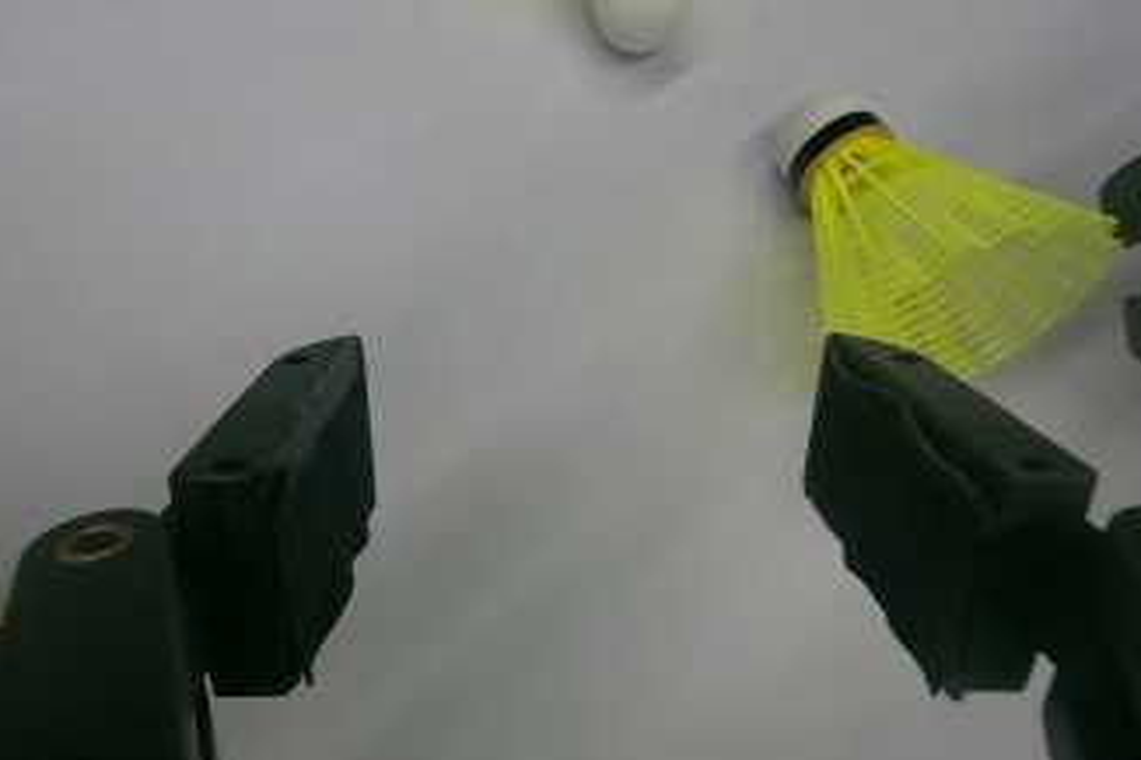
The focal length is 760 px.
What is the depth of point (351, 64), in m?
0.217
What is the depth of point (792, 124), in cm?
20.6
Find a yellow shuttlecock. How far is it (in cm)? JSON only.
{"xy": [964, 257], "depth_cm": 16.8}
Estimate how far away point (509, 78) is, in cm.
22.1
